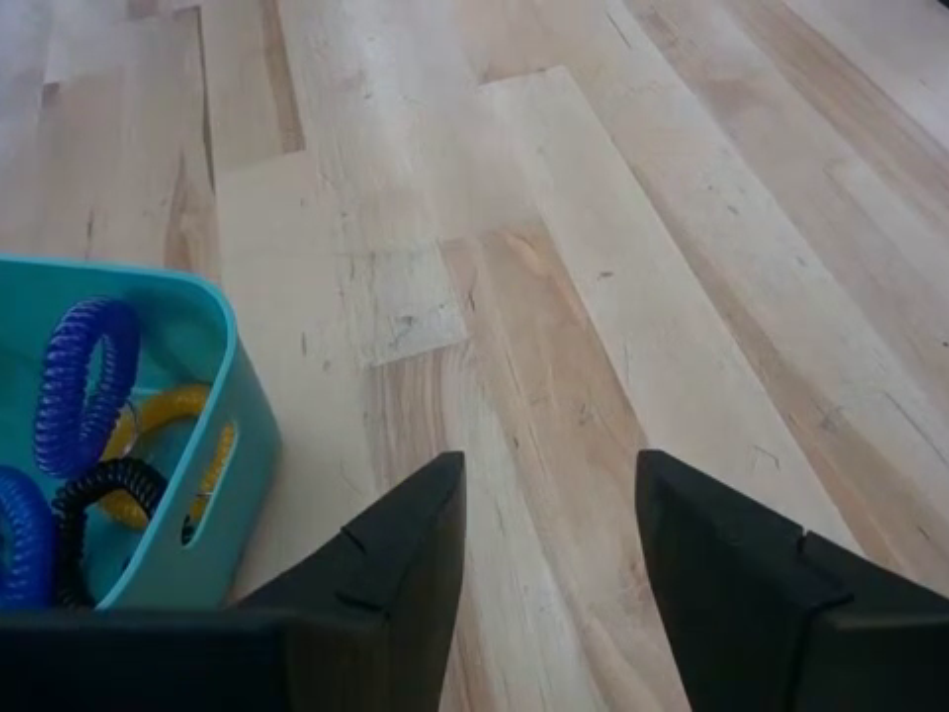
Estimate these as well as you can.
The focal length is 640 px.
Fingertips: closer than 23 centimeters to the yellow coil at (176, 404)?
yes

how far r the fingers from the black coil at (127, 475)
Answer in centimeters.
From the end effector fingertips to the black coil at (127, 475) it is 13.9 centimeters.

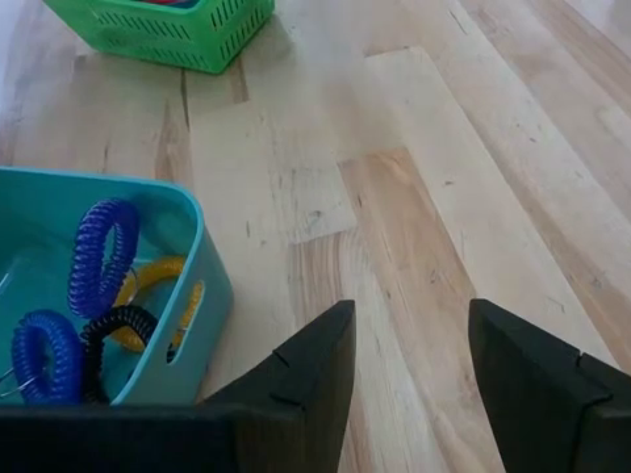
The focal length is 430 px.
Fingertips: closer than 60 centimeters to the green basket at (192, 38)?
yes

how far r the fingers from the teal bin at (20, 205)
Answer in centimeters.
From the end effector fingertips to the teal bin at (20, 205) it is 21.3 centimeters.

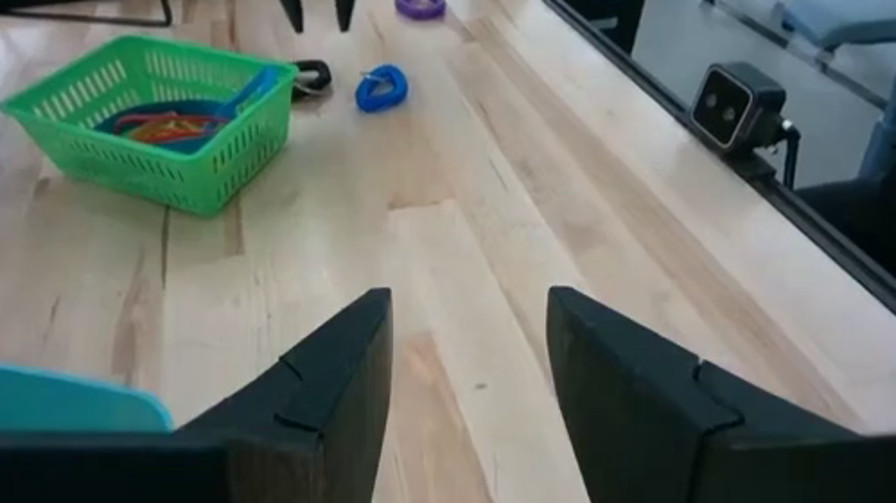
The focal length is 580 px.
Fingertips: closer than 20 centimeters to the green basket at (140, 69)?
no

